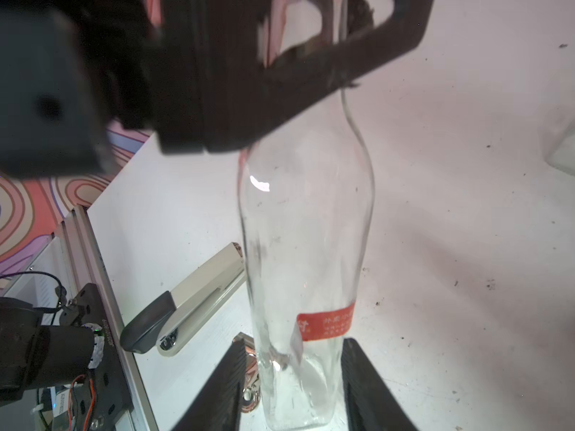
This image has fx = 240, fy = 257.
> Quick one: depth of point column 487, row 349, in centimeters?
17.8 centimeters.
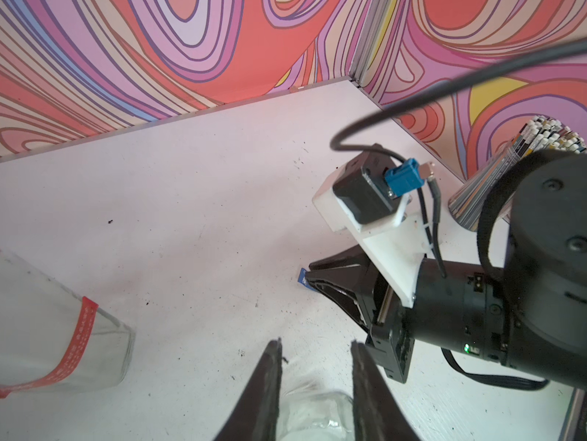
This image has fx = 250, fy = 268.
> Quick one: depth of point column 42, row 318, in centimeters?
15.9 centimeters.
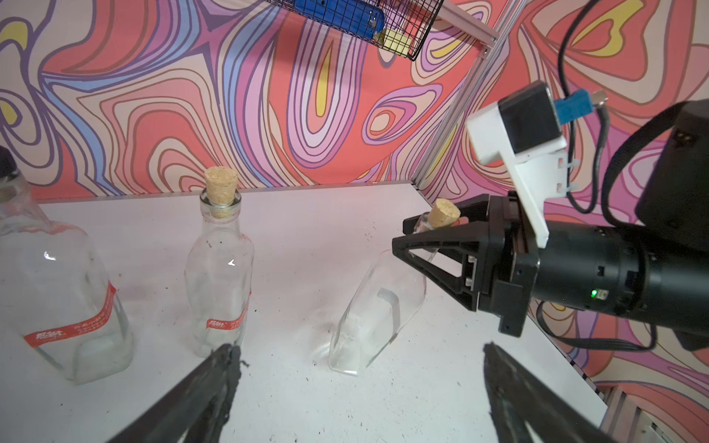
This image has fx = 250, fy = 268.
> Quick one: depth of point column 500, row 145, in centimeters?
15.6 centimeters.
